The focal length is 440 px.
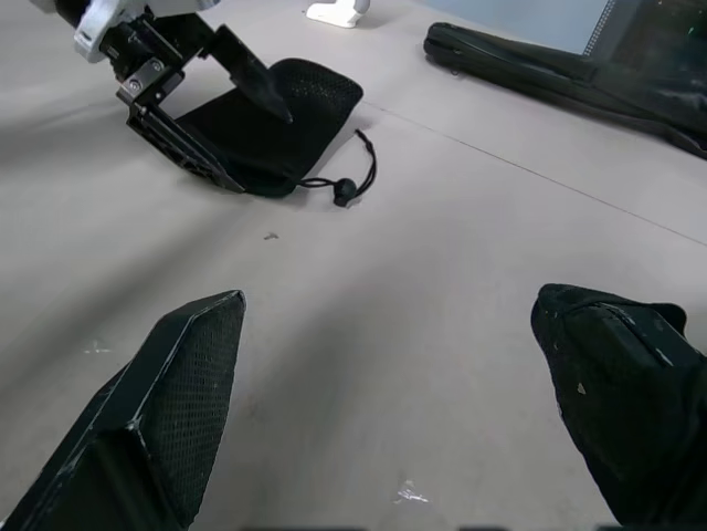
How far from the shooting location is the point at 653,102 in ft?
1.474

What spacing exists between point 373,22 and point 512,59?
19.5 cm

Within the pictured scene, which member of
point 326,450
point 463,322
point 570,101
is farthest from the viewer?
point 570,101

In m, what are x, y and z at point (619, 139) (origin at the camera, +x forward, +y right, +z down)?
(0.431, 0.270, -0.126)

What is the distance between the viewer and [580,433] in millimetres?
79

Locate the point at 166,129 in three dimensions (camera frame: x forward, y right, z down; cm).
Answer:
(25.9, -10.9, -8.1)

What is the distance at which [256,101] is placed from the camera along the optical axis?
0.996 feet

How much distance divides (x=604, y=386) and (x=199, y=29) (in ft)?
0.952

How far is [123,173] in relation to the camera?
273mm

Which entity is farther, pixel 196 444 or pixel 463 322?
pixel 463 322

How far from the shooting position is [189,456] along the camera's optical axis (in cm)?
6.9

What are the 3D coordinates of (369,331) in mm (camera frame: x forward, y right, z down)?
(214, 10, 32)

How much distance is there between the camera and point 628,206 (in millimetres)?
339

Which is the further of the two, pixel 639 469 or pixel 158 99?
pixel 158 99

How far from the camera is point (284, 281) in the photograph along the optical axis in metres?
0.230

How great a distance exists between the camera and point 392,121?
0.380 m

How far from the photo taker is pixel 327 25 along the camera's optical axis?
1.733 ft

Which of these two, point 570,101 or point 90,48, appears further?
point 570,101

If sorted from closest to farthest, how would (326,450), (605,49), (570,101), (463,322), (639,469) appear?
(639,469), (326,450), (463,322), (570,101), (605,49)

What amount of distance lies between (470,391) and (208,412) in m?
0.146

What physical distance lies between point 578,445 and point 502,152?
12.92 inches

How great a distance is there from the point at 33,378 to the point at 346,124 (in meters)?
0.280

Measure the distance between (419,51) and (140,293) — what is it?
1.479 ft
